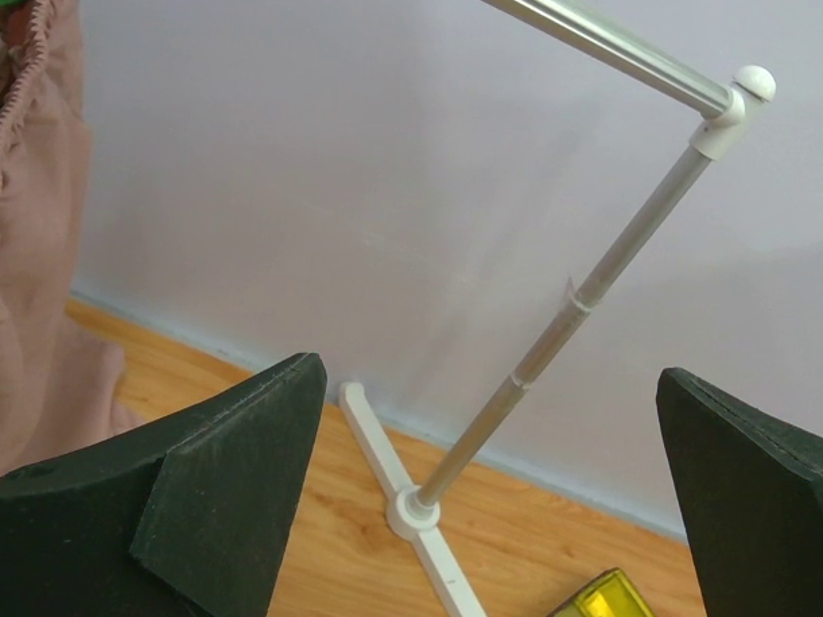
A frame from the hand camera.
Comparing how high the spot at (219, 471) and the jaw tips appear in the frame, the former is lower.
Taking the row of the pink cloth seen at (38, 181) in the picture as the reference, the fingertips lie below it.
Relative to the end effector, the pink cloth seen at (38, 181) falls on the left.
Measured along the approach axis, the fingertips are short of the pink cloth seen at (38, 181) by 0.16 m.
